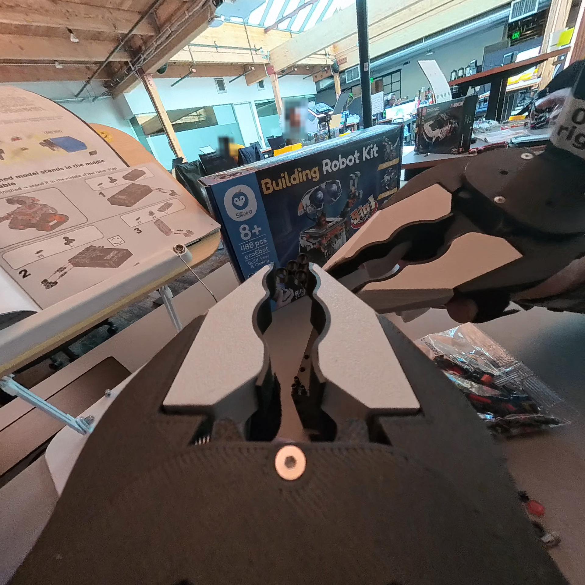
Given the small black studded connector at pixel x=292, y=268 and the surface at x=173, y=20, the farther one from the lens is the surface at x=173, y=20.
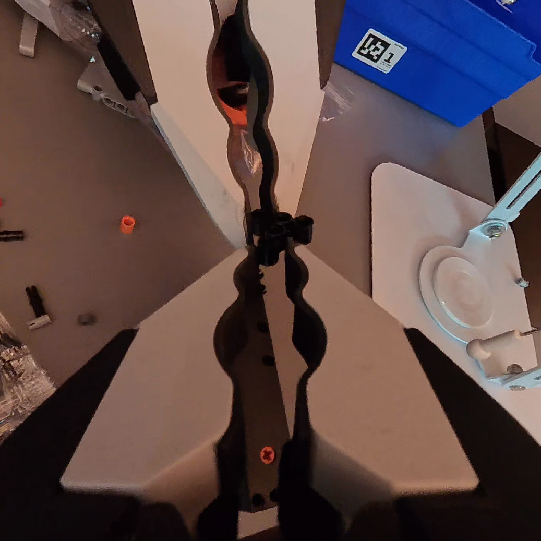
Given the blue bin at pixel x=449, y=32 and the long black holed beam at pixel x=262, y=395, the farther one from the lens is the blue bin.
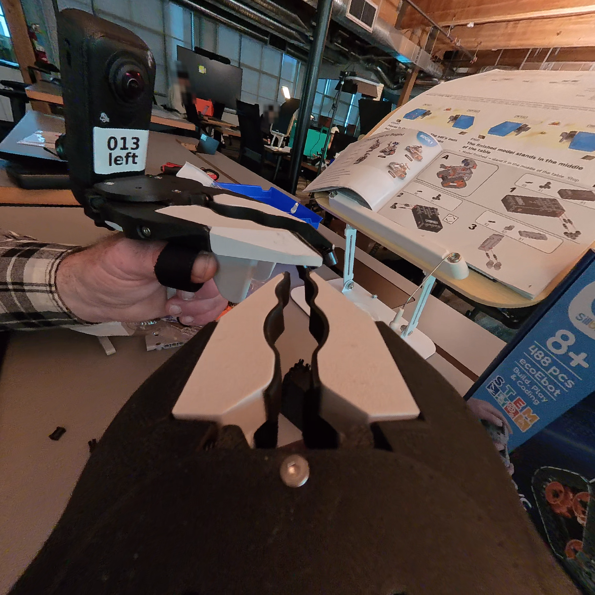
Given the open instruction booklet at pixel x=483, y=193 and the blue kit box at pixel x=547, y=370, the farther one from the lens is the open instruction booklet.
